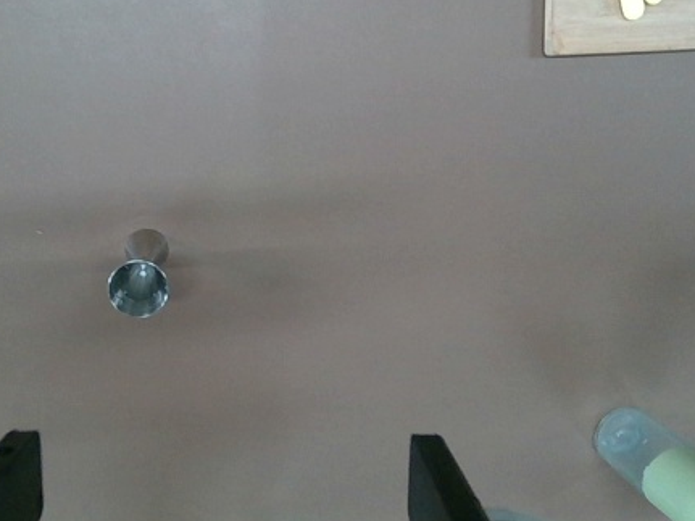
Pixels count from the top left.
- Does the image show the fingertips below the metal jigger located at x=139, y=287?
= yes
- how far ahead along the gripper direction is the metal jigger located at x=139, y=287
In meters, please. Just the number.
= 0.386
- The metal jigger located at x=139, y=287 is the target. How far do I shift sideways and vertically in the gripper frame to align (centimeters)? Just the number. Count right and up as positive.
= [-10.4, -4.3]
